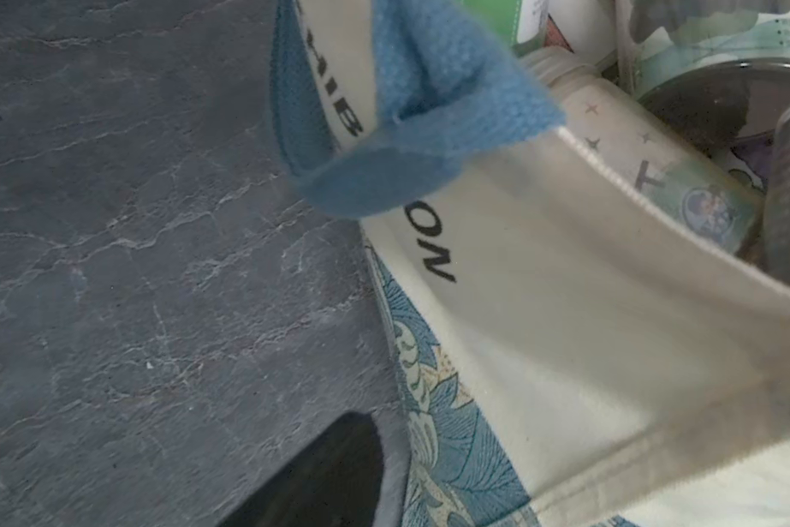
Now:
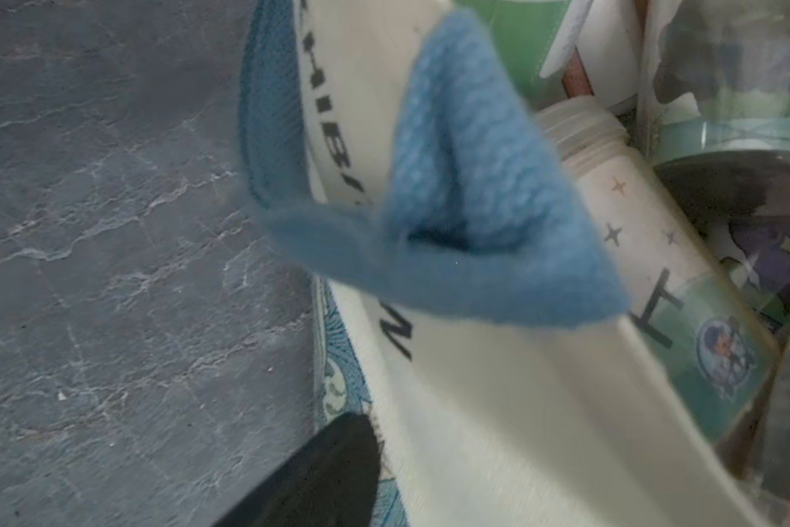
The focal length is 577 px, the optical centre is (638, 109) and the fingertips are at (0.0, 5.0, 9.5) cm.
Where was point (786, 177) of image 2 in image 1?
[754, 84]
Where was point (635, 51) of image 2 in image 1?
[609, 13]
